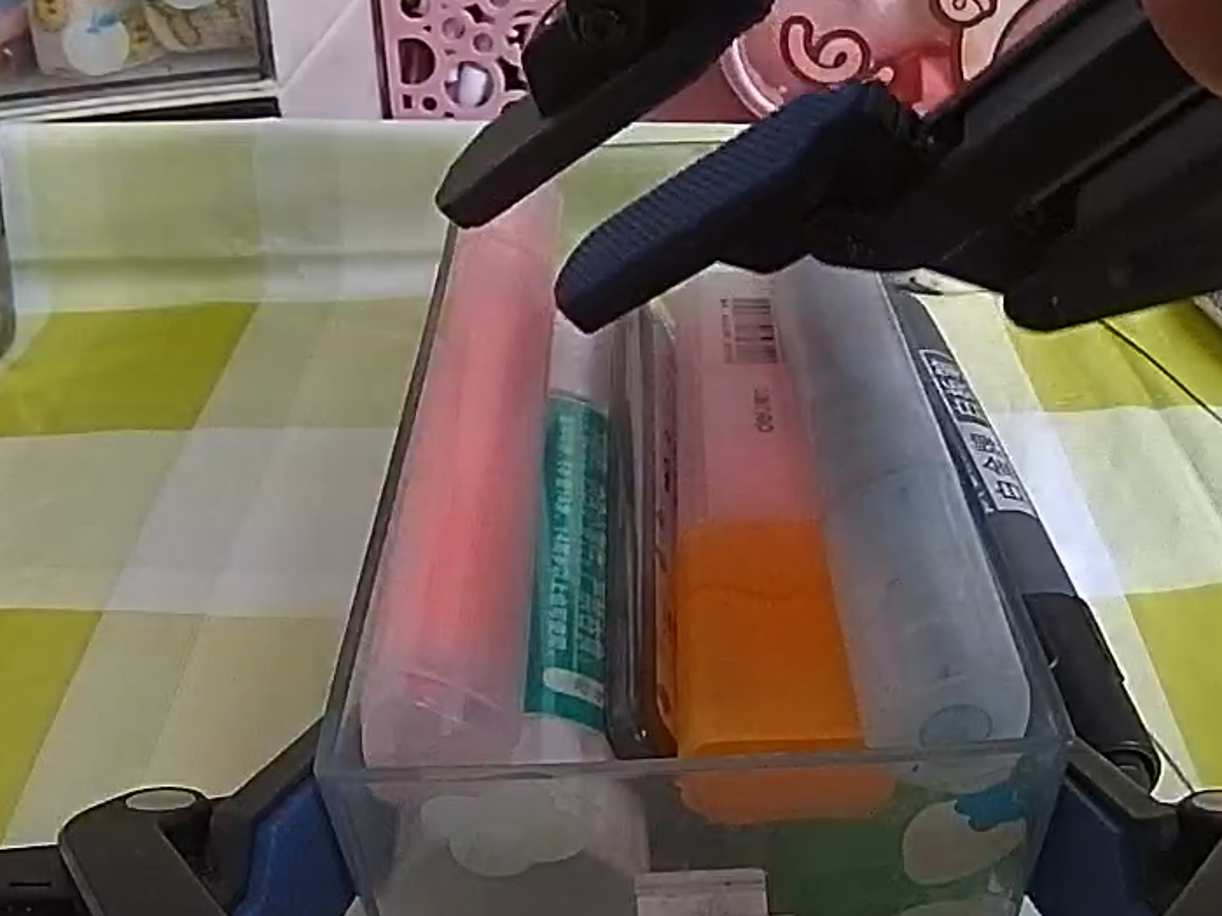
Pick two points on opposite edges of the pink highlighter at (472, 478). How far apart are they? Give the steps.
True span ≈ 1.6 cm
Edge pixels: (405, 473), (539, 484)
Span in the image = √((539 - 405)² + (484 - 473)²) = 134 px
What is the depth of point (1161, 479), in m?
0.23
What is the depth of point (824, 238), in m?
0.17
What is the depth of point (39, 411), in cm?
25.6
